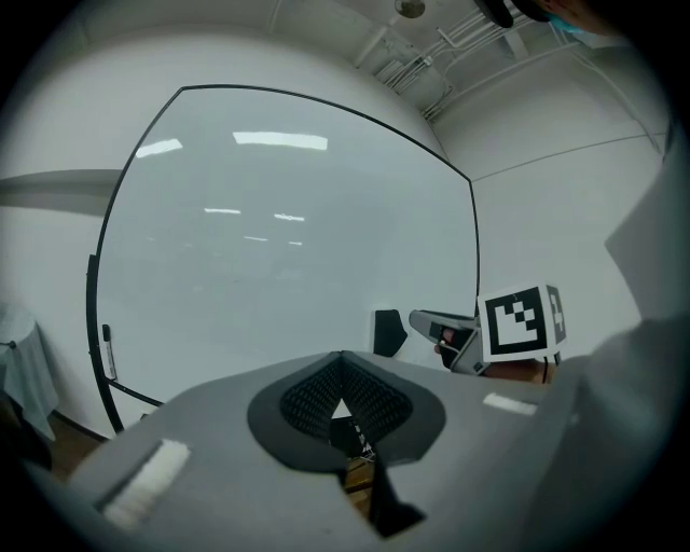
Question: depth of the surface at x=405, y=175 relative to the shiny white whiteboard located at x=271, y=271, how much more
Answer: Relative to the camera, the surface at x=405, y=175 is deeper than the shiny white whiteboard located at x=271, y=271 by 13.7 centimeters.

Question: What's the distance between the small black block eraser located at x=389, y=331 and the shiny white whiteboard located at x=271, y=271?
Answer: In the real scene, the small black block eraser located at x=389, y=331 and the shiny white whiteboard located at x=271, y=271 are separated by 28.4 centimeters, point to point.

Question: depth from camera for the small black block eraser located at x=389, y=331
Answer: The estimated depth of the small black block eraser located at x=389, y=331 from the camera is 35.0 centimeters.

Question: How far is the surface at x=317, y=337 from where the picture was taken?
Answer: Seen from the camera, the surface at x=317, y=337 lies at a depth of 31.9 centimeters.

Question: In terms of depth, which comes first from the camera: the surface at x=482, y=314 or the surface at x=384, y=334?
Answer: Of the two, the surface at x=482, y=314 and the surface at x=384, y=334, the one nearest the camera is the surface at x=482, y=314.

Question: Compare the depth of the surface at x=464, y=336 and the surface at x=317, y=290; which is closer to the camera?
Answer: Of the surface at x=464, y=336 and the surface at x=317, y=290, the shallower in depth is the surface at x=464, y=336.

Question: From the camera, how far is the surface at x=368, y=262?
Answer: The surface at x=368, y=262 lies at roughly 36.9 centimeters from the camera.

